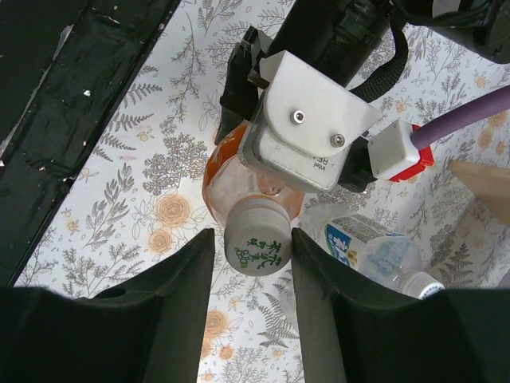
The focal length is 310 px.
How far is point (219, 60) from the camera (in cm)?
34.9
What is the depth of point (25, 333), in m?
0.033
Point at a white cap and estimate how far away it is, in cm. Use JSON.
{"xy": [257, 227], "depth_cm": 13.1}
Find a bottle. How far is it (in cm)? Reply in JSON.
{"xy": [252, 203], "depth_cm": 14.2}
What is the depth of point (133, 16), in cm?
31.9
